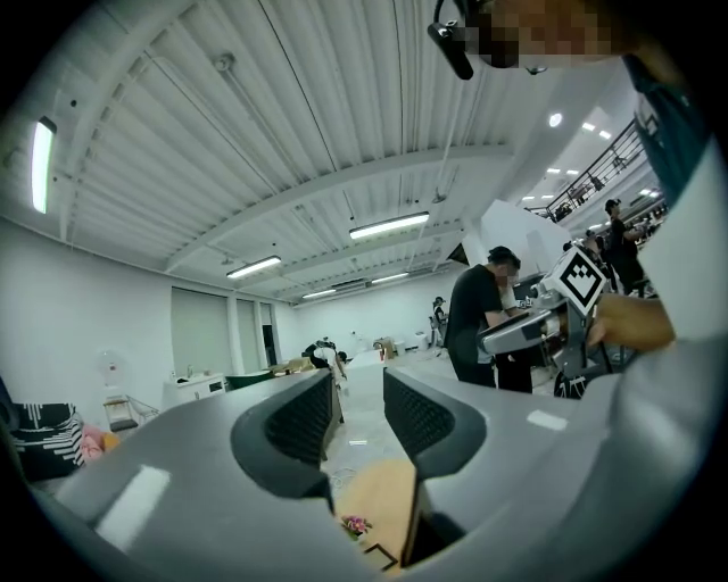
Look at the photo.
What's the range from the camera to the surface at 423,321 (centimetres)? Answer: ~483.8 centimetres
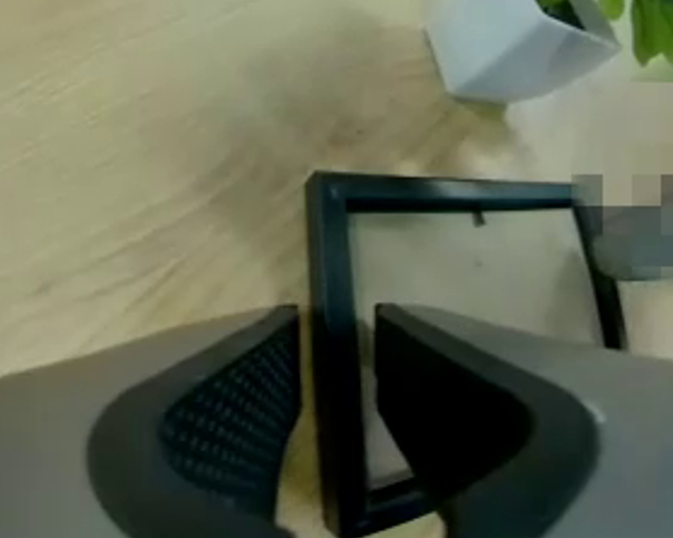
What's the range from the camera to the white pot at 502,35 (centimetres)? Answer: ~12.0 centimetres
